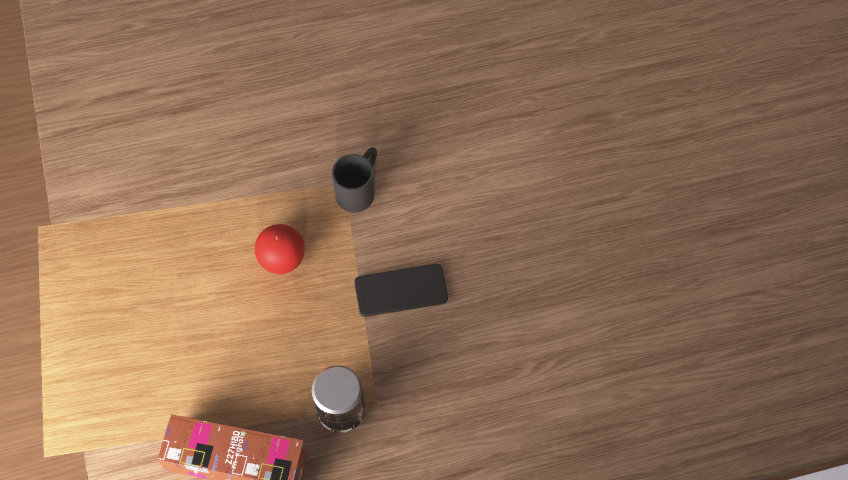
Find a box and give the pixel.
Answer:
(229,452)

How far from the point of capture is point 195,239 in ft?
6.327

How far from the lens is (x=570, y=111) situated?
2.033 metres

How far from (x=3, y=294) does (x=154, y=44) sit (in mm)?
1043

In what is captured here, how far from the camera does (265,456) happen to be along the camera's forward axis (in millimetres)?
1710

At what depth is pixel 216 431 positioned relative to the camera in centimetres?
172.6

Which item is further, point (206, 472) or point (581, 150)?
point (581, 150)

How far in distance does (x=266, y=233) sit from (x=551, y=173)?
492mm

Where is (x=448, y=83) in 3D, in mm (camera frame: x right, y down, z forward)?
(43, -274, 2056)

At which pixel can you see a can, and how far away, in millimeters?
(338, 398), 1702 millimeters

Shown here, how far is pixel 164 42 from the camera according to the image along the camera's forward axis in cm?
208.9

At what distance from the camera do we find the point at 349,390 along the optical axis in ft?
5.602

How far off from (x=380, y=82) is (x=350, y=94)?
57 mm

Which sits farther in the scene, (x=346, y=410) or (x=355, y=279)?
(x=355, y=279)

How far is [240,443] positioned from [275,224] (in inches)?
14.28

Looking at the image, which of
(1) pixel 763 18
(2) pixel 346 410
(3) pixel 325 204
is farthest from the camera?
(1) pixel 763 18

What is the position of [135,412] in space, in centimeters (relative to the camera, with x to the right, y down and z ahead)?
(-44.4, 26.6, 180.6)

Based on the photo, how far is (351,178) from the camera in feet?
6.470

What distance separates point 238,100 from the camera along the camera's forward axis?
2.040 m
